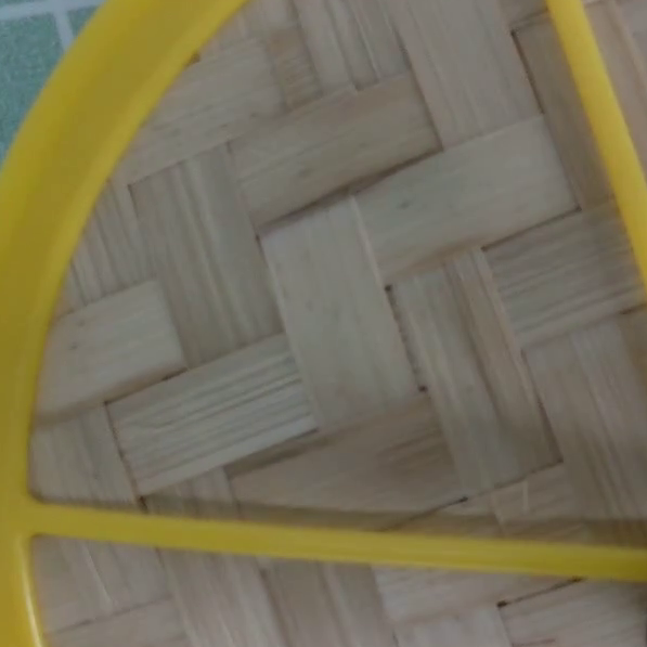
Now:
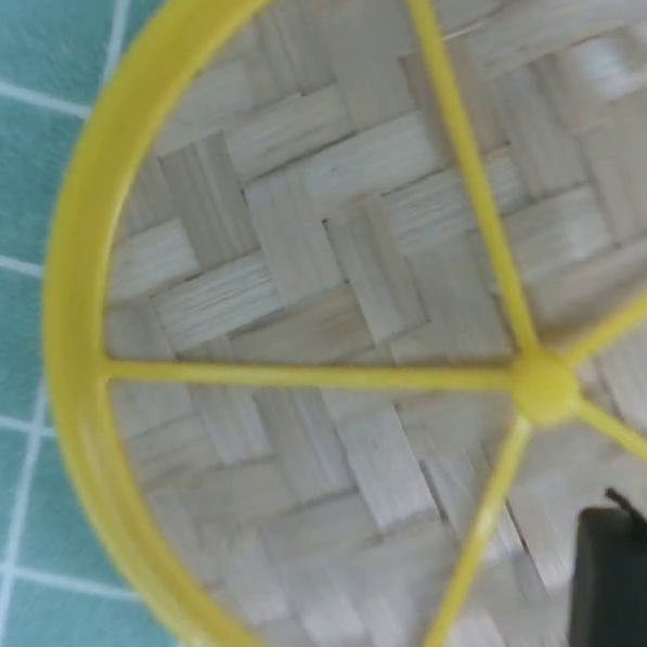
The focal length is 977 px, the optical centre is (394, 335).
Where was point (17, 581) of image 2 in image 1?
out of view
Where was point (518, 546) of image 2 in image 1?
out of view
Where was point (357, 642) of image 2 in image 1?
out of view
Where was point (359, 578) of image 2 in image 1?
out of view
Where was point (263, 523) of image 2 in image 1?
out of view
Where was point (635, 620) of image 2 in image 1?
on the gripper
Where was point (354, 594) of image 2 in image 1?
out of view
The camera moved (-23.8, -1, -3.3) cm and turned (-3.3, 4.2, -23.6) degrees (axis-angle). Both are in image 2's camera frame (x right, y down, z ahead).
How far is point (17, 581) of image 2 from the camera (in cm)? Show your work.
In image 1: out of view, so can't triangulate
Depth ≈ 25.2 cm
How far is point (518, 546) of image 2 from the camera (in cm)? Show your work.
In image 1: out of view, so can't triangulate
Depth ≈ 24.9 cm
